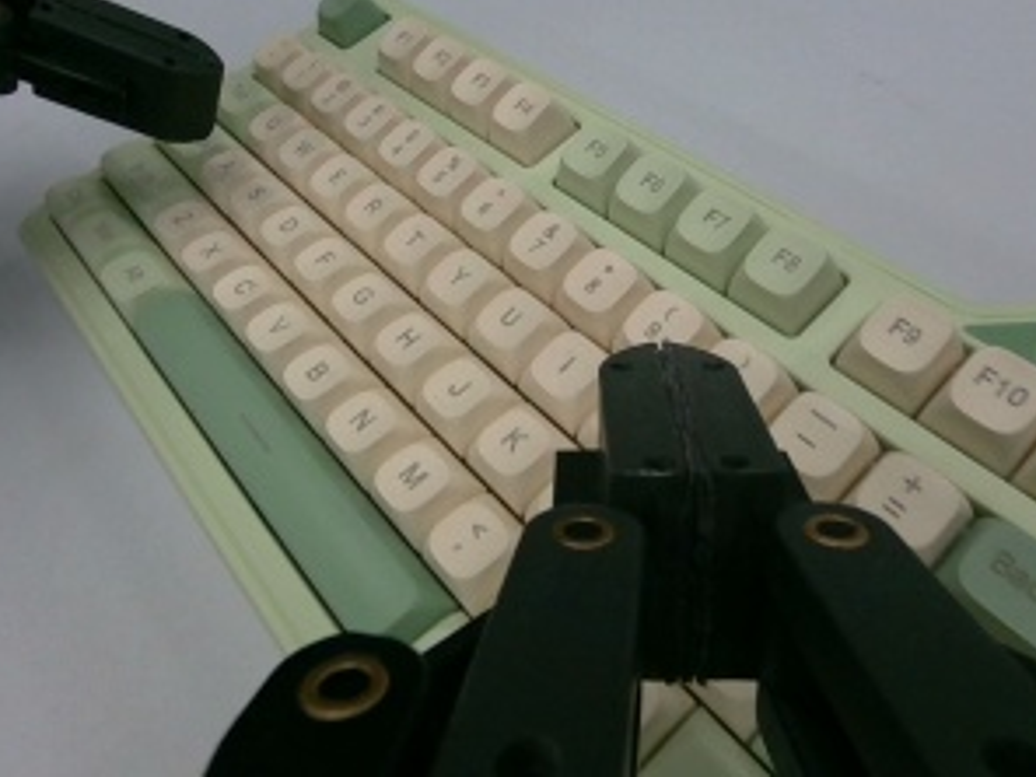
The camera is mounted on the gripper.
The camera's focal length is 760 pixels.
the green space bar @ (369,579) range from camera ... 14 cm
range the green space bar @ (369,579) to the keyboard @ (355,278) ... 8 cm
